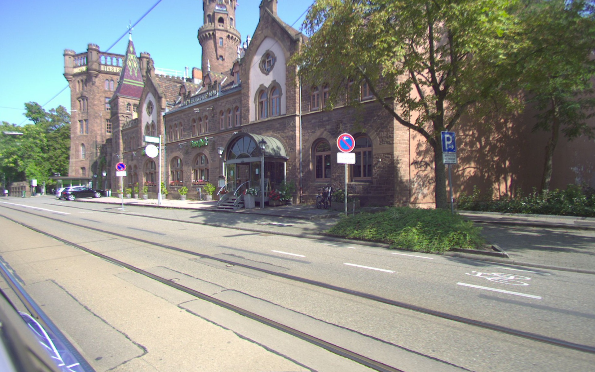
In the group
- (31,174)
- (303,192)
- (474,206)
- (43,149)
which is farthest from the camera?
(43,149)

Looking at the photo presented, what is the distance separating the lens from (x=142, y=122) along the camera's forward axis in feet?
106

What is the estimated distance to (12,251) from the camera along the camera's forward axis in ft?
25.1

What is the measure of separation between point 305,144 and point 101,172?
129 ft

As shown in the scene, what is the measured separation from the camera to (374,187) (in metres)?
15.5

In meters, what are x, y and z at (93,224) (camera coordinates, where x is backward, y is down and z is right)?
(-13.90, 1.72, -8.96)

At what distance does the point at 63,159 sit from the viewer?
72969 mm

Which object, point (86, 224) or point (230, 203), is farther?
point (230, 203)

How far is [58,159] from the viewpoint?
7424 centimetres

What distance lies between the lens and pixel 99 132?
49.3 metres

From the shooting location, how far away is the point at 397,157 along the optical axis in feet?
48.7

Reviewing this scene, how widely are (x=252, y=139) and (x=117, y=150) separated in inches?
1050

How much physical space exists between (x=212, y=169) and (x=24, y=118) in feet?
264

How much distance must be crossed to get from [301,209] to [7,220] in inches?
619

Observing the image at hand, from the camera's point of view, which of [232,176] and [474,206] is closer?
[474,206]

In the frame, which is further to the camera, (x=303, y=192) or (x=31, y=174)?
(x=31, y=174)

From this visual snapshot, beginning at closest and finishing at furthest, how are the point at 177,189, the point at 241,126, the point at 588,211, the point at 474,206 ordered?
the point at 588,211 < the point at 474,206 < the point at 241,126 < the point at 177,189

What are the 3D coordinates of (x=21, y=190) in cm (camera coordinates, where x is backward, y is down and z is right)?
(-5893, 97, -5173)

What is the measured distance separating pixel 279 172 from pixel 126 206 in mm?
14637

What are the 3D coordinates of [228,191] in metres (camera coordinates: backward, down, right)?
(-19.36, 0.41, -4.01)

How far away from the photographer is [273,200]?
17351 millimetres

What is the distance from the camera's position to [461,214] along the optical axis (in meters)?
8.57

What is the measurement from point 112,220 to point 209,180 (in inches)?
380
